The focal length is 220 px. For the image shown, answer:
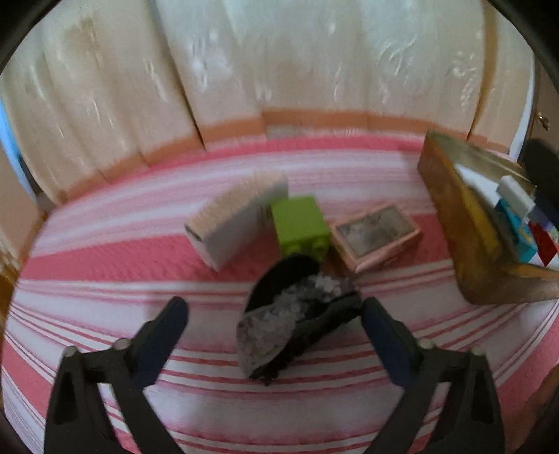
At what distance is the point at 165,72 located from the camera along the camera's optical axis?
0.173 m

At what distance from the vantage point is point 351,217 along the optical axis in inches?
5.82

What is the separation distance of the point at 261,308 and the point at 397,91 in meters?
0.342

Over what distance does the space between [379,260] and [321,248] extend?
42 millimetres

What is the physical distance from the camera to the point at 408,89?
0.707 ft

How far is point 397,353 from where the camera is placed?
65mm

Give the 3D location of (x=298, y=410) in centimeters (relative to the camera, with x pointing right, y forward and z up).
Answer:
(1.3, 8.7, -9.2)

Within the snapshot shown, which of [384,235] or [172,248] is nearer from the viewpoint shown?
[384,235]

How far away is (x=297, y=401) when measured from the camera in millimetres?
90

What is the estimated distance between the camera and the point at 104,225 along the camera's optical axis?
206mm

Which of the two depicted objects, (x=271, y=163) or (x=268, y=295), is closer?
(x=268, y=295)

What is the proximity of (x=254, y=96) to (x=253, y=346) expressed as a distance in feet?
0.884

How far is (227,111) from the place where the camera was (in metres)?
0.234

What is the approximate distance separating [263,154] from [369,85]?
19.1 cm

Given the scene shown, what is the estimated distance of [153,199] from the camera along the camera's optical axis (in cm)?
22.3

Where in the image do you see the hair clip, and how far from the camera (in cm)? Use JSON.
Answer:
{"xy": [297, 314], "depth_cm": 9.5}

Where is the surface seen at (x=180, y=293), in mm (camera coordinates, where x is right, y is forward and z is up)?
(-67, 141, -39)

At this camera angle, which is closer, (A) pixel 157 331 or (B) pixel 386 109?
(A) pixel 157 331
